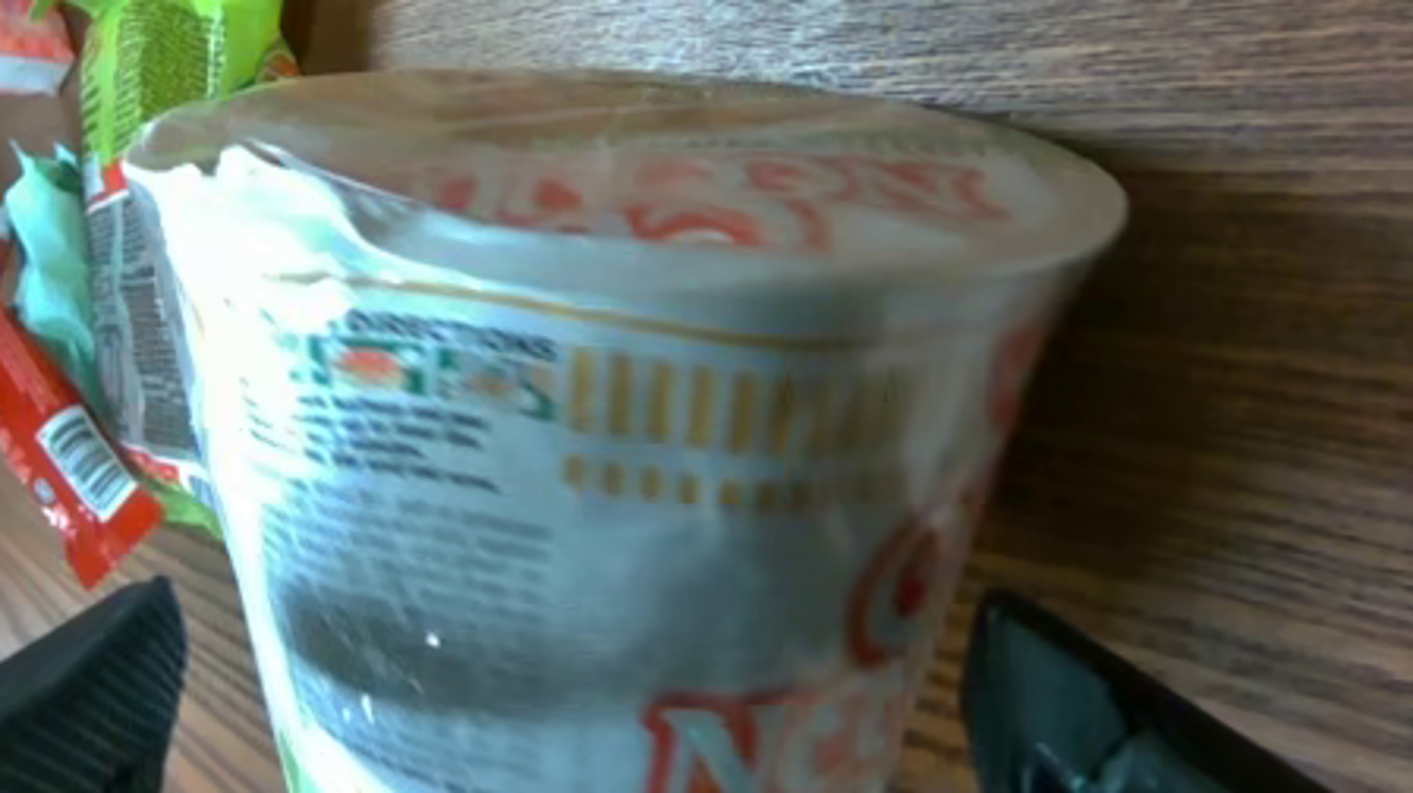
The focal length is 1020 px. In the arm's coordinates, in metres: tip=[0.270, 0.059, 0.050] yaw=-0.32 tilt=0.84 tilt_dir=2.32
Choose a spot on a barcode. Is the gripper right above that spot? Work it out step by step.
Barcode: pixel (67, 435)
Spot straight below the gripper: (901, 494)
Error right in the image ≈ -0.230 m
Error up in the image ≈ -0.026 m (measured in the arm's xy plane; from this camera angle, the point appears above the landing spot)
Image right, in the arm's axes = (cos(yaw), sin(yaw)) = (cos(-0.32), sin(-0.32)) = (0.949, -0.315)
Image up, in the arm's axes = (-sin(yaw), cos(yaw)) = (0.315, 0.949)
Move = error right * image right + error up * image up = -0.230 * (0.949, -0.315) + (-0.026) * (0.315, 0.949) = (-0.226, 0.048) m
Goal = tip + move = (0.270, 0.059) + (-0.226, 0.048) = (0.044, 0.107) m
Length of the move = sqrt((-0.226)^2 + 0.048^2) = 0.231 m
Lined up (within 0.02 m)? 0.231 >= 0.02, so no
